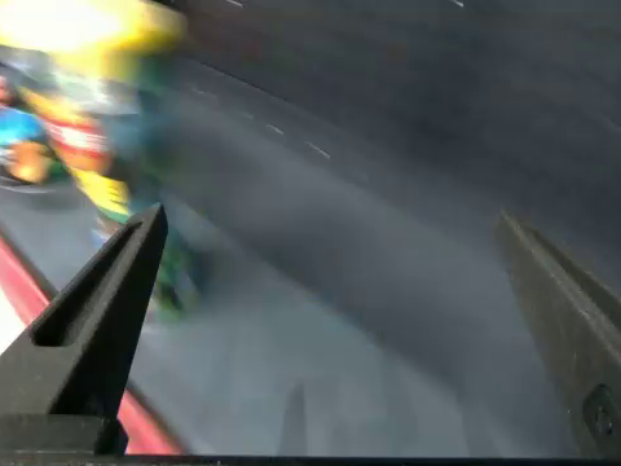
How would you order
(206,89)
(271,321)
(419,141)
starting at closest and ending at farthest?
(271,321), (419,141), (206,89)

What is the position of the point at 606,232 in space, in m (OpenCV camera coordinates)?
(0.256, -0.001, 0.370)

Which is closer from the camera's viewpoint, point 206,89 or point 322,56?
point 322,56

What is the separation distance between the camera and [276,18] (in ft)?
1.47

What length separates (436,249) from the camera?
0.43 m

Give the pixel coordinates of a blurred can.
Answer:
(83, 117)

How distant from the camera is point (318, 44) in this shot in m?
0.44

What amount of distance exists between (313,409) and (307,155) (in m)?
0.30

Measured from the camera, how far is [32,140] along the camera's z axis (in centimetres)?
35.0

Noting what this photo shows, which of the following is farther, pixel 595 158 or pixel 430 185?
pixel 430 185

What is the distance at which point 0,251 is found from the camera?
0.38 m

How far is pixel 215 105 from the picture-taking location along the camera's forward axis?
57.0 centimetres

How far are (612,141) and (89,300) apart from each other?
1.276 feet

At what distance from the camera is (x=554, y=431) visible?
0.968 ft

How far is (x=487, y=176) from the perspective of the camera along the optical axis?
15.93 inches

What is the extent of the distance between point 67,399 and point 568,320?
9.7 centimetres

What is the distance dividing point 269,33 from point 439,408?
403mm

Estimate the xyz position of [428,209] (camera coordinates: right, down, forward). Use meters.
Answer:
(0.124, -0.025, 0.448)
